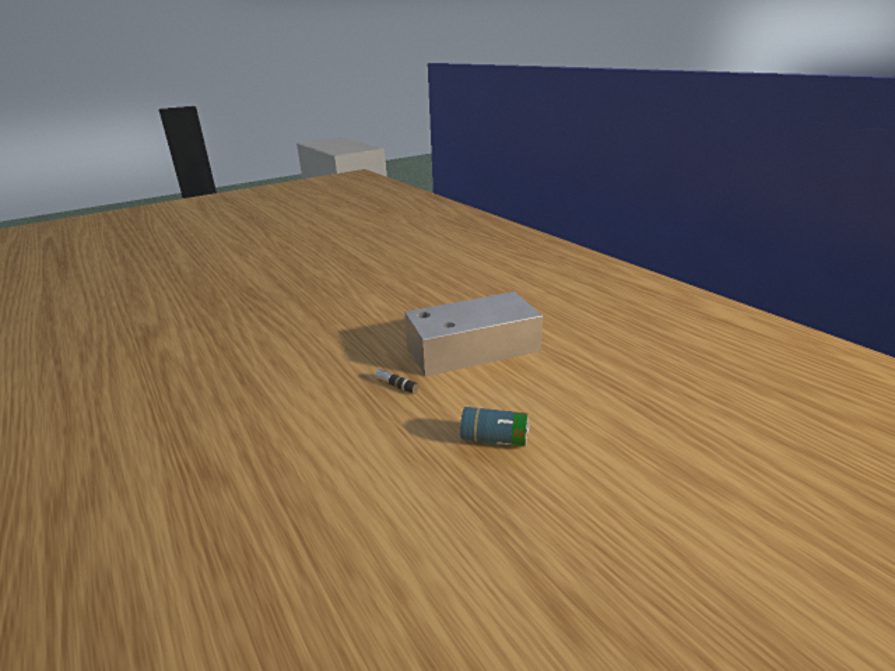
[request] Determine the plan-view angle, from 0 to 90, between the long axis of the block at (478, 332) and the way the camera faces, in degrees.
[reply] 71
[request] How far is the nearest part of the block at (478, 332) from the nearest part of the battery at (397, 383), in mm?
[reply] 21
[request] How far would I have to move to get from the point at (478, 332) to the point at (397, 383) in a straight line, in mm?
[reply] 90
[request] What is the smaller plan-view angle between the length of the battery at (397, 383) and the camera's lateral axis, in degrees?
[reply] 35
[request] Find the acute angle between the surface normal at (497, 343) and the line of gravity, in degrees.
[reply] 90
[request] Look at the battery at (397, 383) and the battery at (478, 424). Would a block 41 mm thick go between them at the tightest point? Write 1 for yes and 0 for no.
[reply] 1
